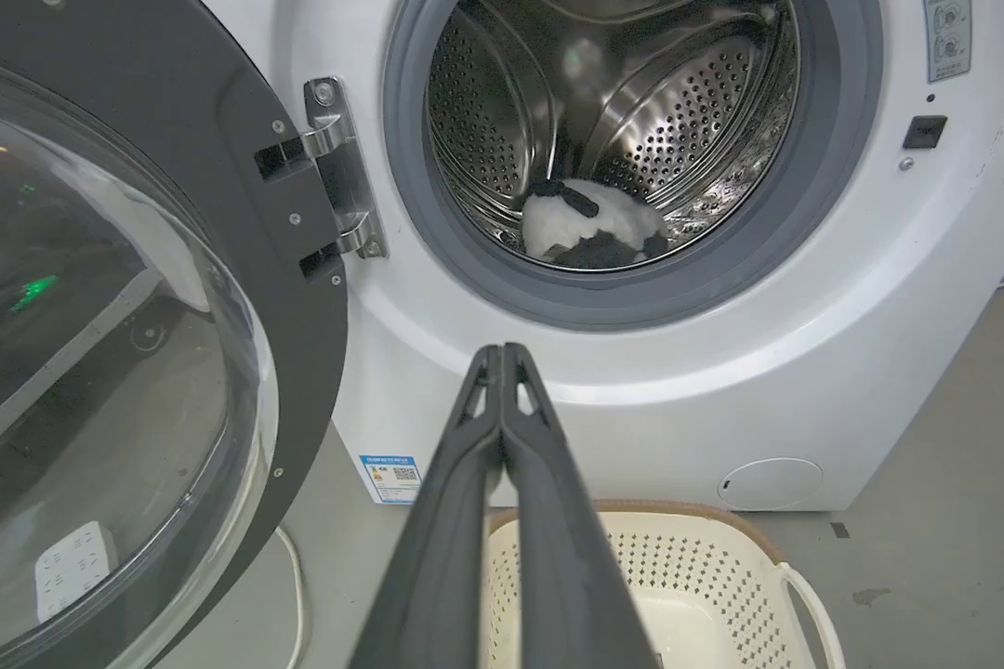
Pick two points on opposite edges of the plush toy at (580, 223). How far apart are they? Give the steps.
True size ≈ 18.0 cm
Opposite edges: (522, 223), (664, 223)
Apparent size = 664 − 522 = 142 px
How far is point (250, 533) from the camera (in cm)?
33.9
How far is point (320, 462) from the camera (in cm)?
72.8
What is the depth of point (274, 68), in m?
0.302
